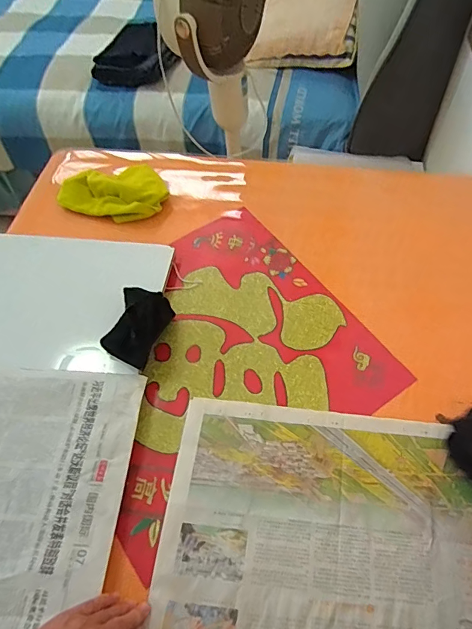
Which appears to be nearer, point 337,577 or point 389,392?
point 337,577

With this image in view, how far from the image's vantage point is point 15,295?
0.67m

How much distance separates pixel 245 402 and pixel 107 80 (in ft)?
4.33

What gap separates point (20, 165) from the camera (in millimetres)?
1602

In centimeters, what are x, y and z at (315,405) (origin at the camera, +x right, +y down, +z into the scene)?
(10.5, 12.0, 52.9)

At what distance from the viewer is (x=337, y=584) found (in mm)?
411

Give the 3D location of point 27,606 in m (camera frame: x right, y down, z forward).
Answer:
(-0.208, 0.294, 0.413)

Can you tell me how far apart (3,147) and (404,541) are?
5.568ft

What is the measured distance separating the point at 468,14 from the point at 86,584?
131.3cm

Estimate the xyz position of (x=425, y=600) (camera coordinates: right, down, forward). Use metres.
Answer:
(0.198, 0.299, 0.394)

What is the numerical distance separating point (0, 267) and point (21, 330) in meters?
0.10

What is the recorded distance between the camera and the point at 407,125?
1200 mm

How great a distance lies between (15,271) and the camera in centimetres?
67.6

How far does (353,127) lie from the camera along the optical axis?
1258 mm

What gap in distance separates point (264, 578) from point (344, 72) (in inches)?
56.94

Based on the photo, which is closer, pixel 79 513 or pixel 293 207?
pixel 79 513

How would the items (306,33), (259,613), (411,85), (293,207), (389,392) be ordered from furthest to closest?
(306,33), (411,85), (293,207), (389,392), (259,613)

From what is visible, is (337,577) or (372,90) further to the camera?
(372,90)

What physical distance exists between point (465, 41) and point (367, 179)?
0.54 m

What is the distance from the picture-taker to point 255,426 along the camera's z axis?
1.693 ft

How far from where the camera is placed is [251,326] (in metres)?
0.61

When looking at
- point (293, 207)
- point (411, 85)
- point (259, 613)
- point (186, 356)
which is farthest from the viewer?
point (411, 85)

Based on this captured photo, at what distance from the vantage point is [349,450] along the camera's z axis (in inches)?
19.33
